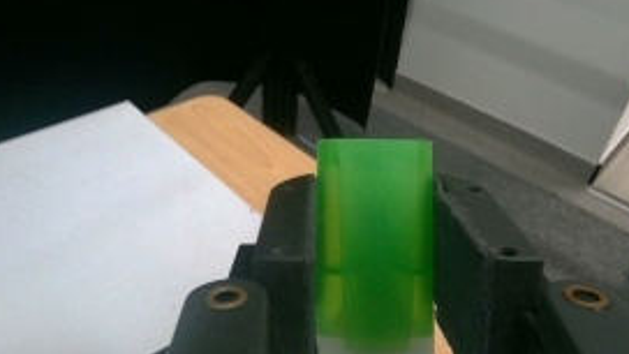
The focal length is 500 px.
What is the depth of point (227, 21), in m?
1.208
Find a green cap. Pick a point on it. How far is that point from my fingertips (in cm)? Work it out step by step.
Where the fingertips would meet: at (369, 218), depth ≈ 11.2 cm
Green cap: at (373, 172), depth ≈ 8.8 cm
Forward = object depth - fingertip depth = 8.8 - 11.2 = -2.4 cm
Right of the fingertips ≈ -0.1 cm
Down from the fingertips ≈ -0.9 cm
Total distance = √(forward² + right² + down²) = √((-2.4)² + (-0.1)² + (-0.9)²) = 2.6 cm
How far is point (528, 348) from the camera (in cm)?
6.9
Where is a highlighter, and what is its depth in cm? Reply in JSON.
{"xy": [373, 262], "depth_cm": 8.6}
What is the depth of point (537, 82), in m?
1.519
